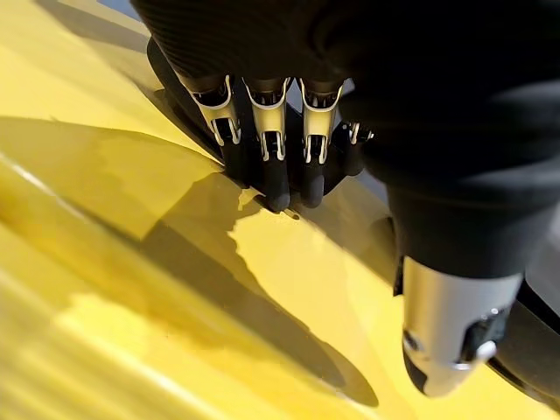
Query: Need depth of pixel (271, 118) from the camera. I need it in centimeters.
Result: Somewhere near 11.7 cm.
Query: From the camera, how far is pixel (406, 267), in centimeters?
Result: Roughly 7.0 cm.
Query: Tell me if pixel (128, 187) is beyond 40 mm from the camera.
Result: yes
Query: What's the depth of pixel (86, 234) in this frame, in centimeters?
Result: It's about 7.2 cm away.
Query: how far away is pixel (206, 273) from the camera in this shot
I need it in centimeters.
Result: Looks like 8.6 cm.
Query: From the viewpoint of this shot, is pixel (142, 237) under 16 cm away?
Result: yes
